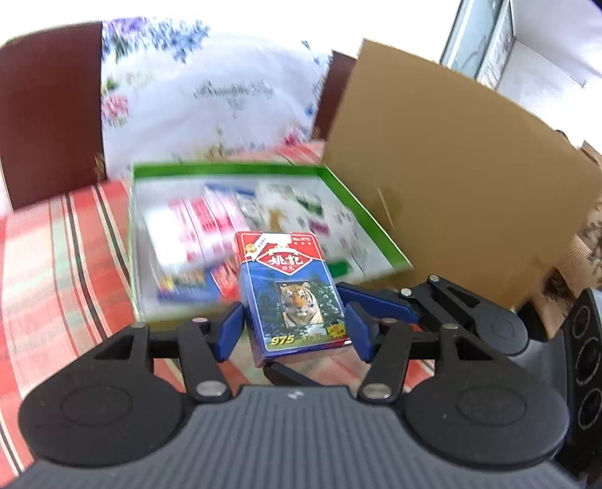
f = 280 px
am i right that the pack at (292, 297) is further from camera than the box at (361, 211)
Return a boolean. false
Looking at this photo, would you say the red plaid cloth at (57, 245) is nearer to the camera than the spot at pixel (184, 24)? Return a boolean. true
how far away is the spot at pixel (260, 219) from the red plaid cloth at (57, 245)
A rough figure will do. Measured point to point, the red plaid cloth at (57, 245) and the spot at pixel (260, 219) are 25cm apart.
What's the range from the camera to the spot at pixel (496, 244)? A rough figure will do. The spot at pixel (496, 244) appears at a camera distance of 23cm.
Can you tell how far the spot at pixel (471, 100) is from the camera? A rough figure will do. The camera depth at the spot at pixel (471, 100) is 22cm.
